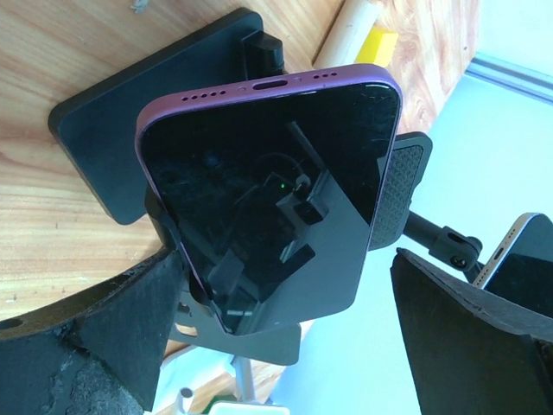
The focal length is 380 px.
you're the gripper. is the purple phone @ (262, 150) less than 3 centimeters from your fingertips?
Nope.
